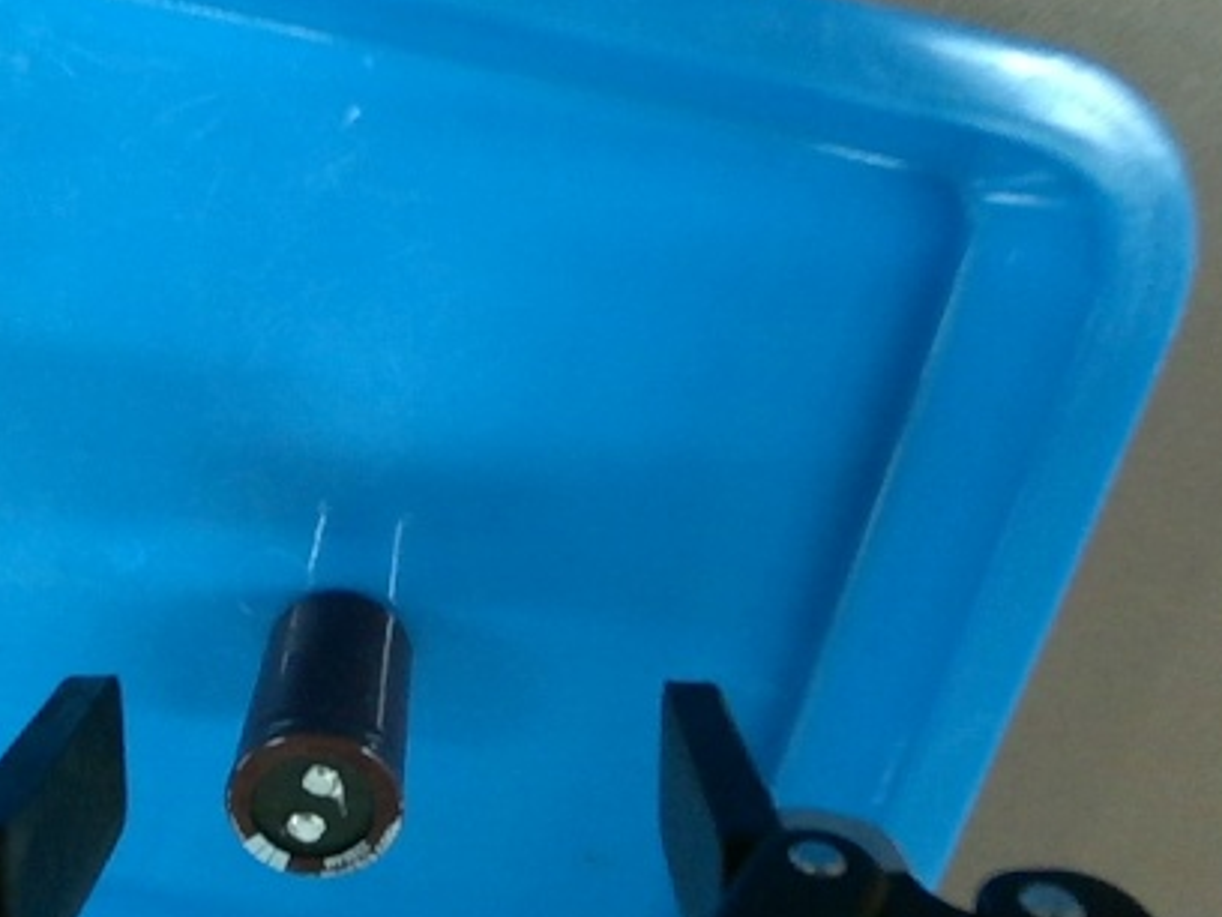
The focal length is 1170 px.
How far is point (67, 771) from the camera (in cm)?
13.5
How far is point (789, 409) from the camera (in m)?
0.22
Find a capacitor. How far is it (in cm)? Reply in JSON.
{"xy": [315, 792], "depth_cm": 18.9}
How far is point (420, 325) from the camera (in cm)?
21.4
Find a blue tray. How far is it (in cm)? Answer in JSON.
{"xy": [28, 217], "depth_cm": 20.8}
